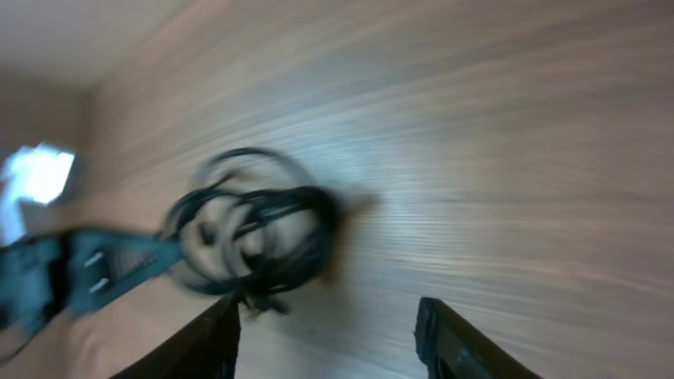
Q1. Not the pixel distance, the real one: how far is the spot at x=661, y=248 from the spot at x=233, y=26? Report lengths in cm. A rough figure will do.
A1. 49 centimetres

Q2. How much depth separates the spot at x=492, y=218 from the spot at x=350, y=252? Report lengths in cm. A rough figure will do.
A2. 7 centimetres

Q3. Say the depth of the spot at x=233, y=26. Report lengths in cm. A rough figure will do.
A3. 47 centimetres

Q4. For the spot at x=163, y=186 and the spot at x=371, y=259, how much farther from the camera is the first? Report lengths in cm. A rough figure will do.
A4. 27 centimetres

